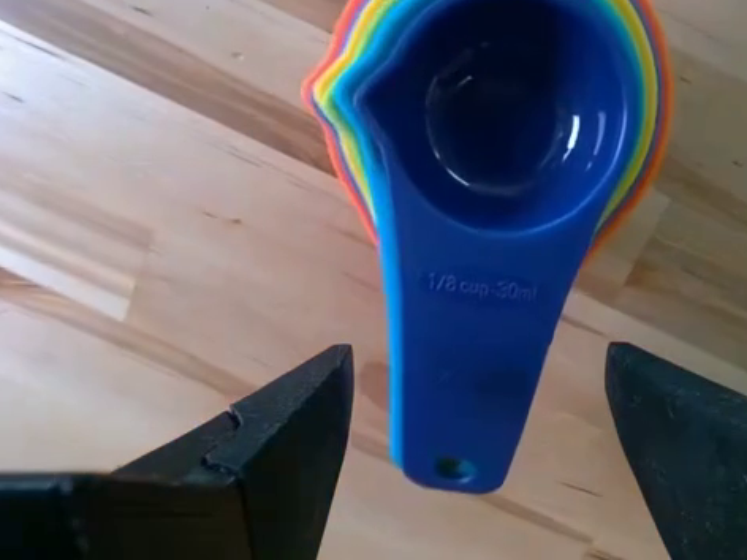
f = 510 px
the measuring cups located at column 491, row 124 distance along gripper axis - 3.0 cm
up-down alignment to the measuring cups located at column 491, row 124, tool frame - 4.7 cm up
